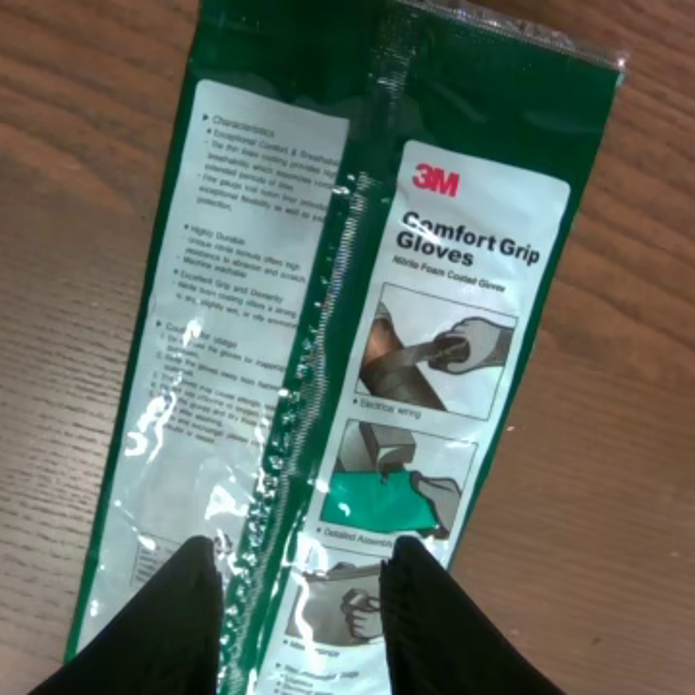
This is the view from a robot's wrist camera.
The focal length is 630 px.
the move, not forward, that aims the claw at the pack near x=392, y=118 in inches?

1.2 inches to the right; 1.9 inches up.

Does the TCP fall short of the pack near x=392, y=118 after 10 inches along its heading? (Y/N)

N.

